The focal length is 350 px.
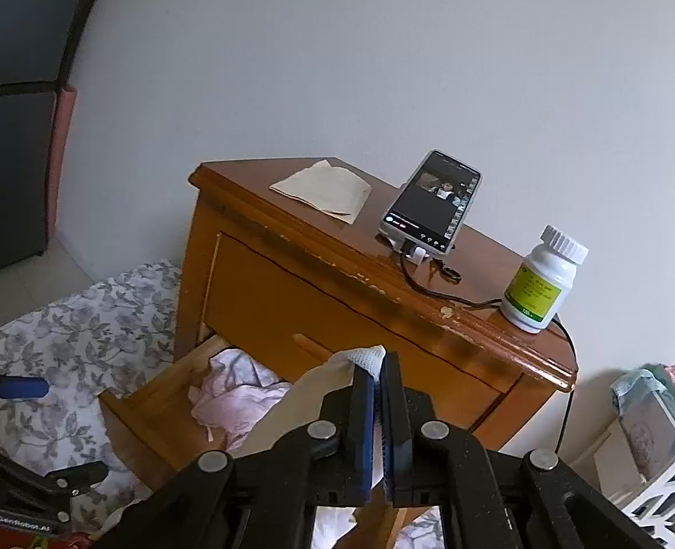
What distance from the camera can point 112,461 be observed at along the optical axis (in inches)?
18.04

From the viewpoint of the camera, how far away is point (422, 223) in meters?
0.354

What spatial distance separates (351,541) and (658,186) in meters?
0.824

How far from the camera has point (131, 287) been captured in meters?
0.844

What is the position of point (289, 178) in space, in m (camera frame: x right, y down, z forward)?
(-0.064, -0.124, 0.446)

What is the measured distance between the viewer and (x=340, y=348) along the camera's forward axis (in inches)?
15.85

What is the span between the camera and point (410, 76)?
609mm

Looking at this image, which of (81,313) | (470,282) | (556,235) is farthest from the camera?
(81,313)

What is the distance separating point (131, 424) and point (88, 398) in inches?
14.32

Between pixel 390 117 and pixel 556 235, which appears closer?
pixel 556 235

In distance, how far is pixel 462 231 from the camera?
0.586 metres

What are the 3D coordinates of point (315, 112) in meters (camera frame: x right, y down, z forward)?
(-0.054, -0.354, 0.710)

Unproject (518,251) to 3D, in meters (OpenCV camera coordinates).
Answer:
(0.360, -0.044, 0.633)

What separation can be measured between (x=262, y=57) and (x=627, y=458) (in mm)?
1264

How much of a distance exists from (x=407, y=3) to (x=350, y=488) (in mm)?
788

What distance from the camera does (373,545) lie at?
0.351 metres

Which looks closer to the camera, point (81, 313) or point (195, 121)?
point (81, 313)

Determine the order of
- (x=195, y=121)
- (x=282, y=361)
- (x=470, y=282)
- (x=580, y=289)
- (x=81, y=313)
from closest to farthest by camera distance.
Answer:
(x=470, y=282) < (x=282, y=361) < (x=580, y=289) < (x=81, y=313) < (x=195, y=121)

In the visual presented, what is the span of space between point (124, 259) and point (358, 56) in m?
1.088

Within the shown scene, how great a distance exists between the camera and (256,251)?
401mm

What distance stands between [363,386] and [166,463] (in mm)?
315

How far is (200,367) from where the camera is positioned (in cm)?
49.9
